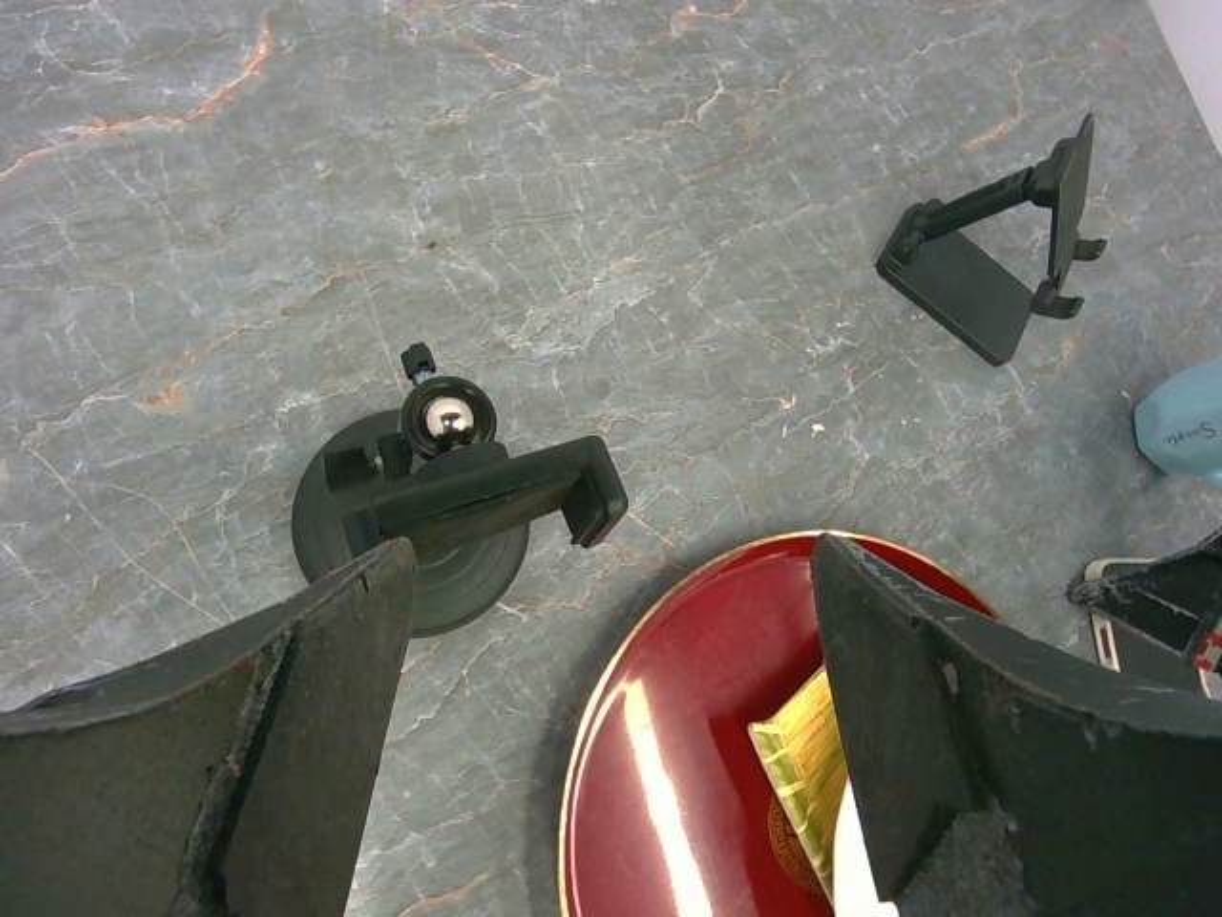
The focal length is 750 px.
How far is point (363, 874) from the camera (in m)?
0.327
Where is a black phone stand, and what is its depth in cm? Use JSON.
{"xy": [930, 262], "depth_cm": 50.9}
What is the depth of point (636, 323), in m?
0.438
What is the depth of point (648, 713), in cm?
37.5
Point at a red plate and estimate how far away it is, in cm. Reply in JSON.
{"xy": [673, 822], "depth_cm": 36.6}
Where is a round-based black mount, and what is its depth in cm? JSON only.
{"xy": [461, 583], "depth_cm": 35.5}
